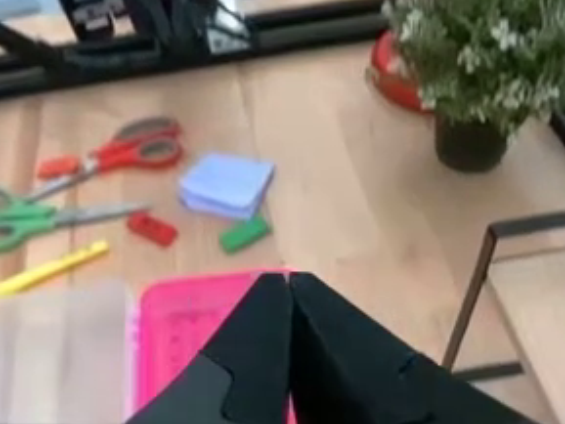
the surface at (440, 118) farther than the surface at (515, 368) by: 106 millimeters.
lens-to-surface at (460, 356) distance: 504 millimeters.
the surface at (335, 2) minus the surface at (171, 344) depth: 282 millimeters.
